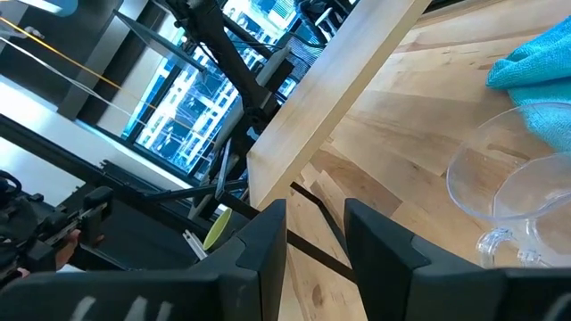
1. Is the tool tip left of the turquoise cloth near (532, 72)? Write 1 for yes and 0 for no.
1
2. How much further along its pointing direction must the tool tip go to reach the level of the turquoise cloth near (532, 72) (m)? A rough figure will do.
About 0.16 m.
